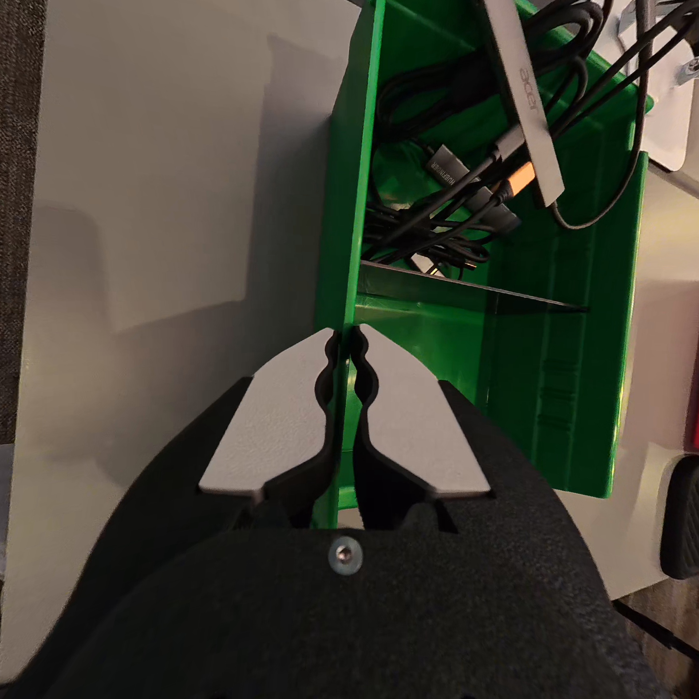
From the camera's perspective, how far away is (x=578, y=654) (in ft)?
0.13

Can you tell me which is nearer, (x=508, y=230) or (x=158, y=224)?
(x=158, y=224)

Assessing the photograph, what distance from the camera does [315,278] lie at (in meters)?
0.22

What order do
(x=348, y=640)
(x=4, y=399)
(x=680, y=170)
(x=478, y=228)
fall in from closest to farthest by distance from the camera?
(x=348, y=640) → (x=478, y=228) → (x=680, y=170) → (x=4, y=399)

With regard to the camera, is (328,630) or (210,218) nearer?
(328,630)

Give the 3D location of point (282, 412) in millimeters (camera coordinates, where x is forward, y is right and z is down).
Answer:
(82, -19, 18)

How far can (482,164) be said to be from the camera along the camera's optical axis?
0.16 m

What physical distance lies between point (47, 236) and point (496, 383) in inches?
13.63

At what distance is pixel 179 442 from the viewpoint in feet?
0.24

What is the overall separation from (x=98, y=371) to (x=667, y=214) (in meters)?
0.66

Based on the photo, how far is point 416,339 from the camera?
0.26 meters

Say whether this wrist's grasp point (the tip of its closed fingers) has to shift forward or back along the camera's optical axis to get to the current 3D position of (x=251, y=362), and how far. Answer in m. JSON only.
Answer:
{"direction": "forward", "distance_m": 0.066}

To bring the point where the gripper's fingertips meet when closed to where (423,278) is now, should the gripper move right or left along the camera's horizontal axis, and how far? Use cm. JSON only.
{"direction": "right", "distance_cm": 4.6}

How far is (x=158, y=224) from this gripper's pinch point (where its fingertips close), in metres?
0.14

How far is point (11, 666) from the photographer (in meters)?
0.17

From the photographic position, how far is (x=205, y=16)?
188 millimetres

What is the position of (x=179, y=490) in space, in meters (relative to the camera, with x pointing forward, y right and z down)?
(0.062, -0.036, 0.030)

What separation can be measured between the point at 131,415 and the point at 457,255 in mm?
252

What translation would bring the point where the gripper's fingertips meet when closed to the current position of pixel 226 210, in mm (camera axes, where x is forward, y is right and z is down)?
(55, -82, -86)

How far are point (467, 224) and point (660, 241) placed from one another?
42.2 cm

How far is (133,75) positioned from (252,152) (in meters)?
0.07

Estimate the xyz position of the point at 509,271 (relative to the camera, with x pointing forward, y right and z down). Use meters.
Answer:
(0.279, 0.152, -0.075)

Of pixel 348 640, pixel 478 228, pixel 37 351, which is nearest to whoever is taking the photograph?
pixel 348 640

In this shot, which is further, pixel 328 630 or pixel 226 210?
pixel 226 210

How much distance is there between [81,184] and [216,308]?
0.10 m

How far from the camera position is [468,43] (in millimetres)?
166

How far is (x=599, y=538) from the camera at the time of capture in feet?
1.25
